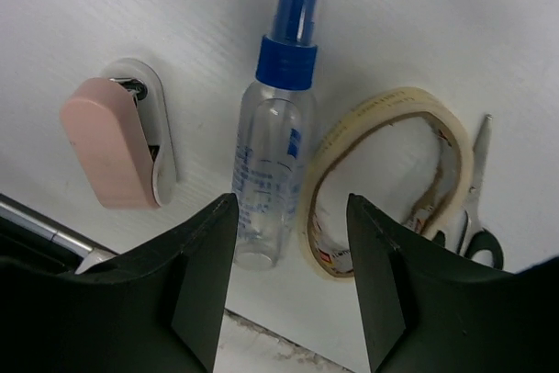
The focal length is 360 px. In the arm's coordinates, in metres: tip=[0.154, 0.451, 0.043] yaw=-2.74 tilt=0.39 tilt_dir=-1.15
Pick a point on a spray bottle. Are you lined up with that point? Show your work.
Spray bottle: at (271, 180)
Spot straight below the gripper: (291, 184)
Error right in the image ≈ -0.009 m
Error up in the image ≈ 0.004 m
Image right, in the arm's axes = (cos(yaw), sin(yaw)) = (cos(-2.74), sin(-2.74)) = (-0.920, -0.391)
Image up, in the arm's axes = (-sin(yaw), cos(yaw)) = (0.391, -0.920)
Move = error right · image right + error up · image up = -0.009 · (-0.920, -0.391) + 0.004 · (0.391, -0.920) = (0.010, 0.000) m
Target = tip + move = (0.154, 0.451) + (0.010, 0.000) = (0.164, 0.451) m
Distance to move = √(0.010² + 0.000²) = 0.010 m
Lined up (within 0.02 m)? 0.010 < 0.02, so yes
